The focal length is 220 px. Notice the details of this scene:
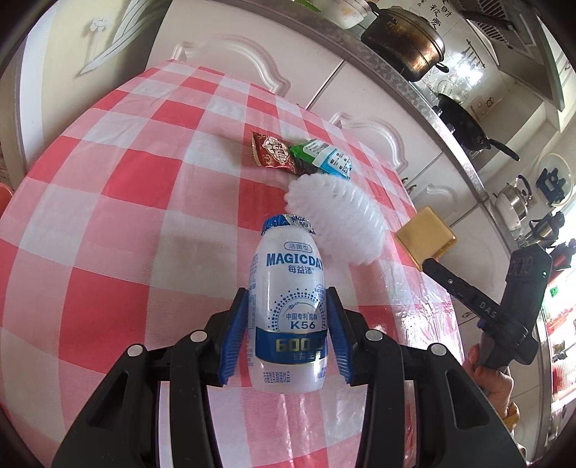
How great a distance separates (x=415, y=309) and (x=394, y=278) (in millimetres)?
53

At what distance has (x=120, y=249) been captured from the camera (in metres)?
0.107

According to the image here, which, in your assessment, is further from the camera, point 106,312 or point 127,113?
point 127,113

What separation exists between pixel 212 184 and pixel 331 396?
19.0cm

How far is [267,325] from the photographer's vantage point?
0.307 feet

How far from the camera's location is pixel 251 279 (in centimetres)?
11.3

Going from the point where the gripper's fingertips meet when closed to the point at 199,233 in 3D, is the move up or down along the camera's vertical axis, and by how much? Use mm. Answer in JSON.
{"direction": "up", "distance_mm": 38}

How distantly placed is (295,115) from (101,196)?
1.138 feet

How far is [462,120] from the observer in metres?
0.565

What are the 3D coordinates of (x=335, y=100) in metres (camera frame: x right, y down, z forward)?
(0.106, -0.315, 0.431)

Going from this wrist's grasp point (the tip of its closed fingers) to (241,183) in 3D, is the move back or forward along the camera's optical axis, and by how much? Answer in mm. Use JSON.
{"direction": "forward", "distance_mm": 63}

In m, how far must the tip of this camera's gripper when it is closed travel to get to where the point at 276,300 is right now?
0.034

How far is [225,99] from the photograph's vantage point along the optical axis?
0.888ft

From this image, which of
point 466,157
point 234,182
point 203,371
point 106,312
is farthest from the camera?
point 466,157

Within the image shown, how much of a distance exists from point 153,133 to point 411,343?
0.348 meters

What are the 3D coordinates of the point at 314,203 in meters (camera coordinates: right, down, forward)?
(0.020, -0.028, 0.174)

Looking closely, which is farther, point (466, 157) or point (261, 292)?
point (466, 157)

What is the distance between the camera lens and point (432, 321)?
24.8 cm

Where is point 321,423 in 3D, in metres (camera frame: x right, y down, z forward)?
(0.022, 0.127, 0.111)

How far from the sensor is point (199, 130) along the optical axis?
20.4cm

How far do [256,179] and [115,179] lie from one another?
130 millimetres

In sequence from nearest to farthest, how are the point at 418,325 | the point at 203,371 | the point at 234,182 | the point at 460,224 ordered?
1. the point at 203,371
2. the point at 234,182
3. the point at 418,325
4. the point at 460,224

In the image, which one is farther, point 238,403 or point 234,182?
point 234,182

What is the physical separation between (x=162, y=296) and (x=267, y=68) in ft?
1.532

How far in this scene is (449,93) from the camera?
0.753 m

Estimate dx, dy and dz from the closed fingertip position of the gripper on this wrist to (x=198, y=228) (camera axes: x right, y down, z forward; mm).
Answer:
(-64, -42, 16)

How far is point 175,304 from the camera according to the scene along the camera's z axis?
112 millimetres
